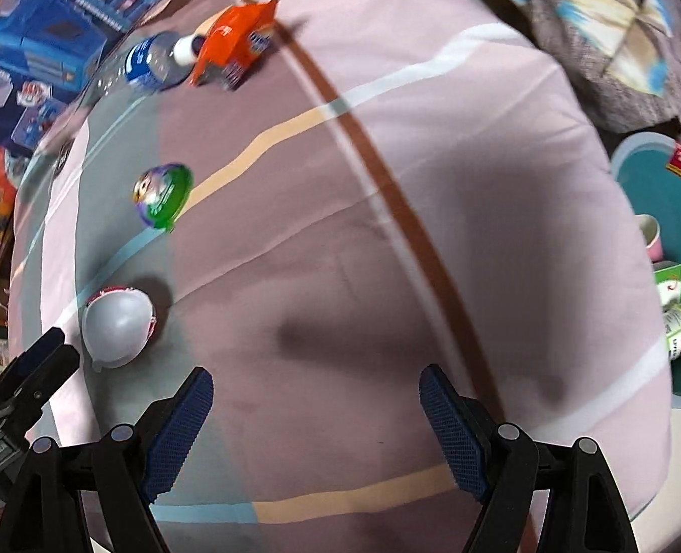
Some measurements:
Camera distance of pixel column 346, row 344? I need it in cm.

Roughly 13.8 centimeters from the viewpoint.

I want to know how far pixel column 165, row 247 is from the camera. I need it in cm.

Roughly 19.1 centimeters from the viewpoint.

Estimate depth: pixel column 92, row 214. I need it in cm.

Pixel column 92, row 214 sits about 24.3 centimeters away.

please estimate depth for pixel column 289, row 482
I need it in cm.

13.4 centimeters, roughly.

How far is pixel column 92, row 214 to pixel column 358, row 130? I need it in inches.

Just about 11.1 inches.

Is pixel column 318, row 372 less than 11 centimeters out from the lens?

No

